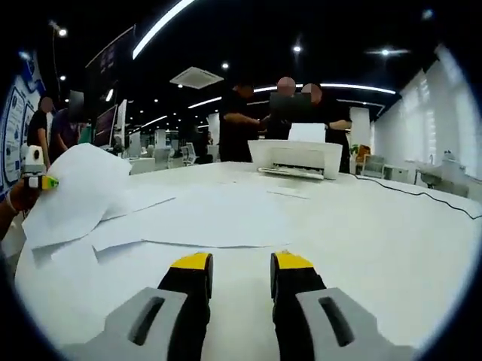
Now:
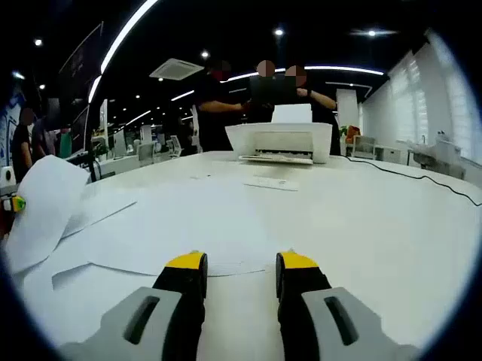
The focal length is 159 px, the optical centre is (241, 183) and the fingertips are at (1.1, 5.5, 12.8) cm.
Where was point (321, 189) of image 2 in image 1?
[329, 199]
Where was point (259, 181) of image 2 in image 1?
[275, 191]
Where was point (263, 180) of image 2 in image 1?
[278, 190]
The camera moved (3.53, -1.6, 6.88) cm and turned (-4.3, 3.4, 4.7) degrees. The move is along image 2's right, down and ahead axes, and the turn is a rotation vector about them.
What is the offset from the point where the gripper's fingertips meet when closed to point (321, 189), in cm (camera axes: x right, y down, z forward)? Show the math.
In image 1: (329, 199)
Lens distortion: too large to triangulate
Depth by eye ≈ 27.4 cm
Right of the camera ≈ 15.2 cm
Down from the camera ≈ 1.3 cm
From the fingertips = (right, down, depth) - fingertips = (15.2, 1.3, 27.4) - (1.1, 5.5, 12.8) = (14.1, -4.2, 14.6) cm
Is that point where the fingertips would close? no
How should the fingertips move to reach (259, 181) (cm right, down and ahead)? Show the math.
In image 1: (275, 191)
Lens distortion: small
Corrected for the turn = (275, 191) rotated by (4.3, -3.4, -4.7) degrees = (265, 177)
Disparity in x = 265 - 259 = 6 px, too small to triangulate
Depth by eye ≈ 35.1 cm
Right of the camera ≈ 4.1 cm
Down from the camera ≈ -0.3 cm
From the fingertips = (right, down, depth) - fingertips = (4.1, -0.3, 35.1) - (1.1, 5.5, 12.8) = (3.0, -5.8, 22.3) cm
Is that point where the fingertips would close? no
